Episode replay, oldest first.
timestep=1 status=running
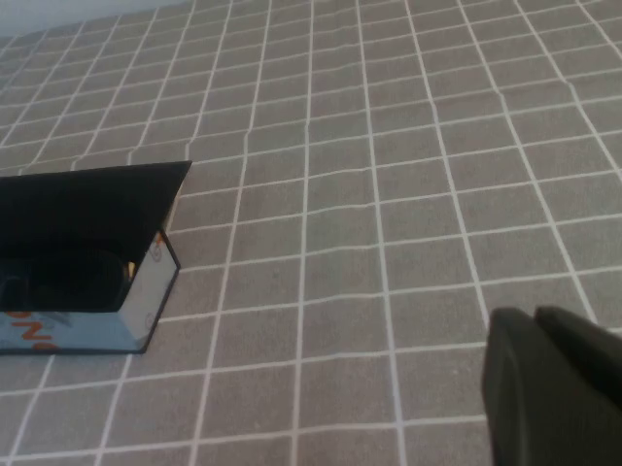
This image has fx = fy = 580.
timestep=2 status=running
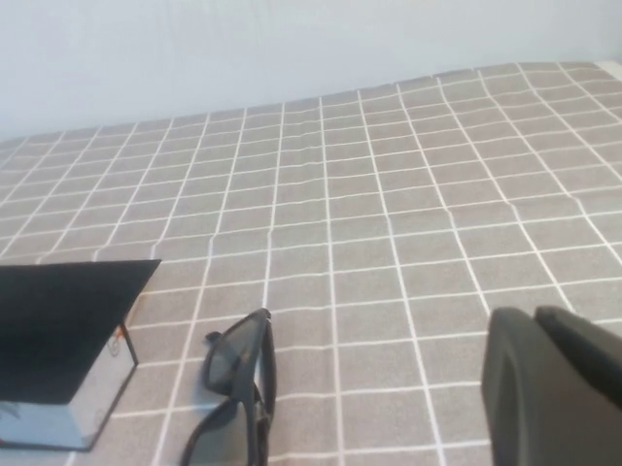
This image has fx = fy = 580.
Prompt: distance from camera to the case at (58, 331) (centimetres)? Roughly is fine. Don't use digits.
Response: Thirty-five centimetres

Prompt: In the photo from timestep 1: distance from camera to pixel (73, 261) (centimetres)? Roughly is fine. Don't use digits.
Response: Thirty-four centimetres

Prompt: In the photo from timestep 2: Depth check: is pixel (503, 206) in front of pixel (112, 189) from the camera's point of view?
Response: Yep

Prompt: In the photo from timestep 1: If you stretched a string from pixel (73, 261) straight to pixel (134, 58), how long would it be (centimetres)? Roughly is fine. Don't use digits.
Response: Thirty-six centimetres

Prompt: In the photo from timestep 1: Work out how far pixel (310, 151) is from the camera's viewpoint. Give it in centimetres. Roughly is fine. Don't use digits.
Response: Forty-four centimetres

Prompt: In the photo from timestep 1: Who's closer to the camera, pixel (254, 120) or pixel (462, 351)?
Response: Pixel (462, 351)

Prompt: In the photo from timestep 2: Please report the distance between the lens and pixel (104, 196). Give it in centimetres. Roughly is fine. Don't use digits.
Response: Fifty-nine centimetres

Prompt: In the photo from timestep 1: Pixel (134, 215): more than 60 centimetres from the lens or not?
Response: Nope

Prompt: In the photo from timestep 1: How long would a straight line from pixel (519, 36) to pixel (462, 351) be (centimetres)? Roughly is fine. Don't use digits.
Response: Thirty-three centimetres

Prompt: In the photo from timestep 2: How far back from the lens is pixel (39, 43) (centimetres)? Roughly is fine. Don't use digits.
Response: Seventy-two centimetres

